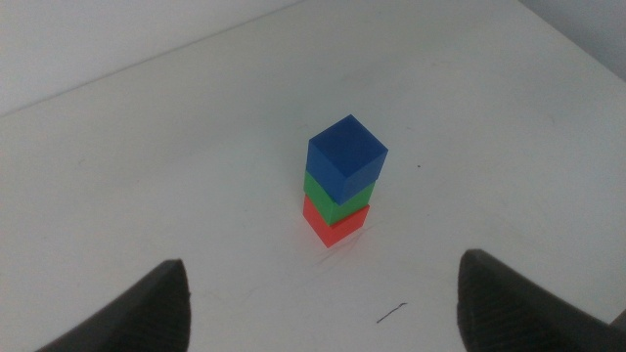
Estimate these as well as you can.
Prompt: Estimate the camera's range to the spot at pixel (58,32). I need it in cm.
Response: 52.6 cm

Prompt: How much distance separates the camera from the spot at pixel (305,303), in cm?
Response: 46.3 cm

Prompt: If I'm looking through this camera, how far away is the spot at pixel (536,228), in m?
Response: 0.518 m

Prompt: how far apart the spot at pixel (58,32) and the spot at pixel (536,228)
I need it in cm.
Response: 60.7 cm

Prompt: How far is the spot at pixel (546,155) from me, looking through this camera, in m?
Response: 0.574 m

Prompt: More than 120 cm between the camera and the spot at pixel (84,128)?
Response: nope

